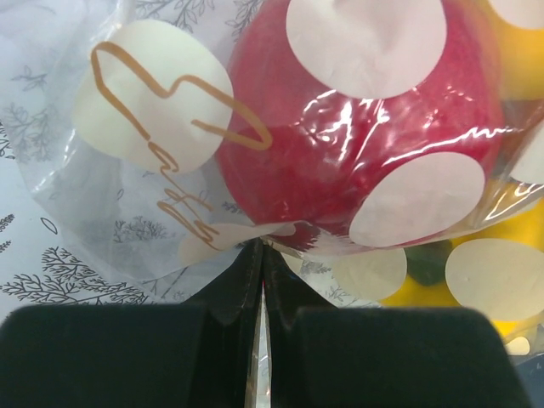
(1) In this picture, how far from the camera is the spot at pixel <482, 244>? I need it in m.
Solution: Approximately 0.111 metres.
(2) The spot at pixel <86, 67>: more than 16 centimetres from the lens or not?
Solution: No
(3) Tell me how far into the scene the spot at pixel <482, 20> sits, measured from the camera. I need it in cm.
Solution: Roughly 7.3 centimetres from the viewpoint.
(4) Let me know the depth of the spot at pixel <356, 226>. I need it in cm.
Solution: 8.3 centimetres from the camera.
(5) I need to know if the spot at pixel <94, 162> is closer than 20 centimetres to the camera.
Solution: Yes
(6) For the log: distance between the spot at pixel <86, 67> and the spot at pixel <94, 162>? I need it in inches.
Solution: ~1.2 inches
